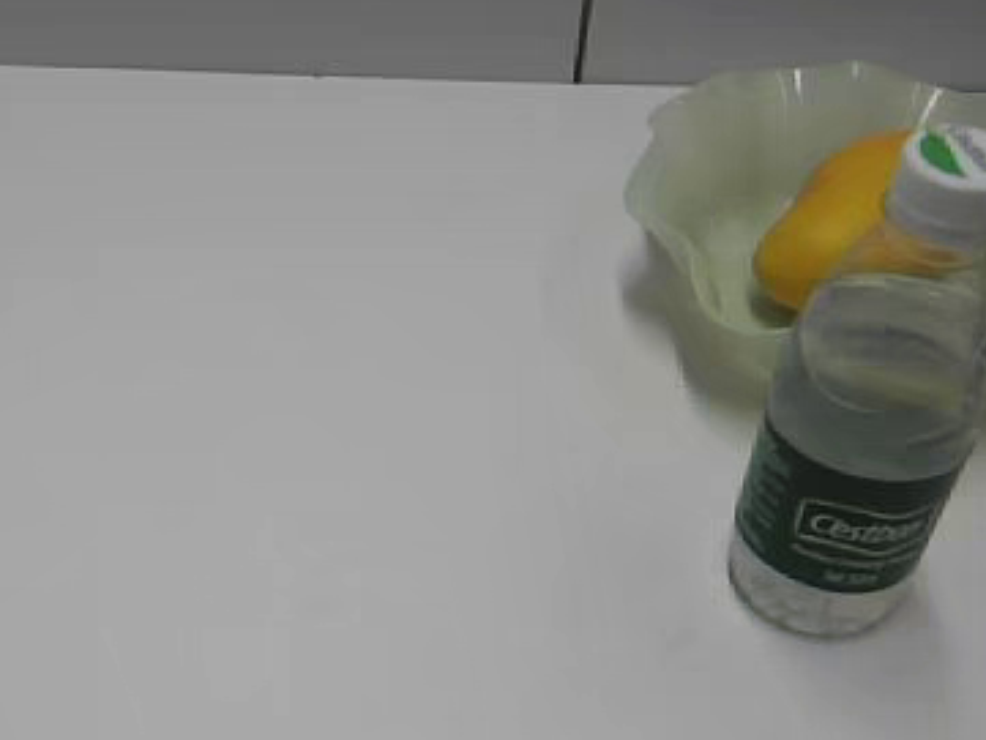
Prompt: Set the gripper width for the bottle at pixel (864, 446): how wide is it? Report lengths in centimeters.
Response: around 5.8 cm

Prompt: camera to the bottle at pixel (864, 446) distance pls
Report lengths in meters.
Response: around 0.392 m

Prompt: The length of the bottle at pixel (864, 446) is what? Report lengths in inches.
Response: around 6.6 in

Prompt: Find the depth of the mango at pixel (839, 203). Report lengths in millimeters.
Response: around 550 mm

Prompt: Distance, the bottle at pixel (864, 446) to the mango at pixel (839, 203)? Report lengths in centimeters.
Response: around 19.5 cm

